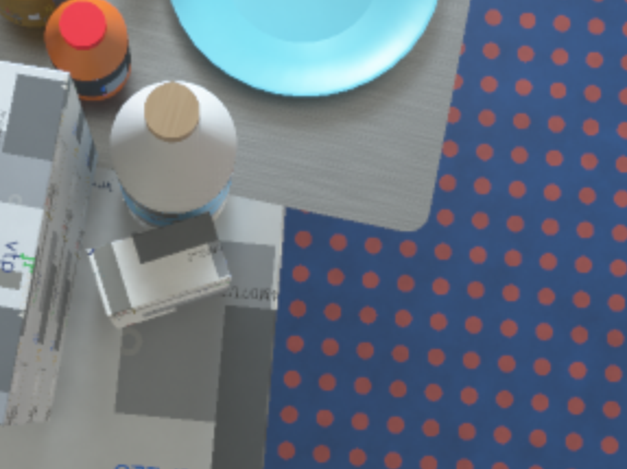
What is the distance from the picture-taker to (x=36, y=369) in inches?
38.87

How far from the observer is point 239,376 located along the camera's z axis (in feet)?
3.84

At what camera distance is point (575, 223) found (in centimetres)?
214.6

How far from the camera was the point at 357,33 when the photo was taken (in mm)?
1194

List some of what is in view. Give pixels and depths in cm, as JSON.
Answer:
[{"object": "bottle", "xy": [173, 153], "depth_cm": 93.3}]

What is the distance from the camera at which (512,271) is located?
2.13 meters

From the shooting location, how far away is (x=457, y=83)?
2153 millimetres

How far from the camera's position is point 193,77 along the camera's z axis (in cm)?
118.9
